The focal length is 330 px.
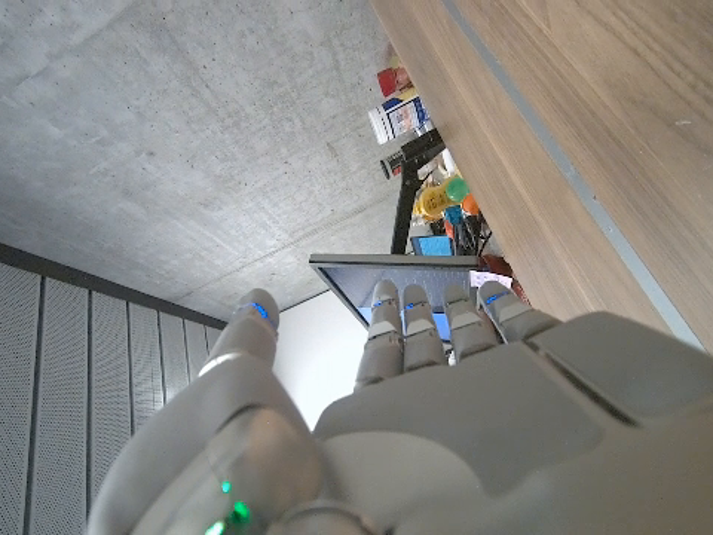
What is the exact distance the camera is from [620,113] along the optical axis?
0.227m

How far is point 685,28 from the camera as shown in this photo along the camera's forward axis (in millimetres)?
171

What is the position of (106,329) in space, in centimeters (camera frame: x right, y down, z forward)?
(-120.3, 27.4, 151.6)

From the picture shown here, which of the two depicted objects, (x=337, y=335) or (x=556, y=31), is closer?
(x=556, y=31)

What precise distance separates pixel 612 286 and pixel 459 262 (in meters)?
0.368

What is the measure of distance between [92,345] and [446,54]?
1731 millimetres

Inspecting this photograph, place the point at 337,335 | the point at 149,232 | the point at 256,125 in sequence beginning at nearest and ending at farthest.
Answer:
the point at 256,125 < the point at 149,232 < the point at 337,335

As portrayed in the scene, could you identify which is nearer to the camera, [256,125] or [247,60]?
[247,60]

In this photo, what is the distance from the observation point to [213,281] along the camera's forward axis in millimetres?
1958

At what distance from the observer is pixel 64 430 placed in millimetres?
1191

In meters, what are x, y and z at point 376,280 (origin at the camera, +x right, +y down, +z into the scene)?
(0.046, 0.030, 0.793)

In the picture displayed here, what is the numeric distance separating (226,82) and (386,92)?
52.9cm

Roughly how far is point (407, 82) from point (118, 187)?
3.613 ft

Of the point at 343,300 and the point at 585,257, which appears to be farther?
the point at 343,300

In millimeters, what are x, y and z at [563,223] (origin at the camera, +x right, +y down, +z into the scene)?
(206, -39, 341)

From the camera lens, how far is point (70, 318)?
1380 mm

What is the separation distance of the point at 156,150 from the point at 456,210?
1.104 metres

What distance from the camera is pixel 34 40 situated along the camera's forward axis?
2.629 feet

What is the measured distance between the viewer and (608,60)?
22.1cm

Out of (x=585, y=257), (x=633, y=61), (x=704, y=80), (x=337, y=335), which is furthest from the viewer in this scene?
(x=337, y=335)

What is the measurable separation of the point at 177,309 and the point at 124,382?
0.589m

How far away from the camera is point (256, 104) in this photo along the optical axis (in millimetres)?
1136

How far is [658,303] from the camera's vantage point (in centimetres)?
25.3
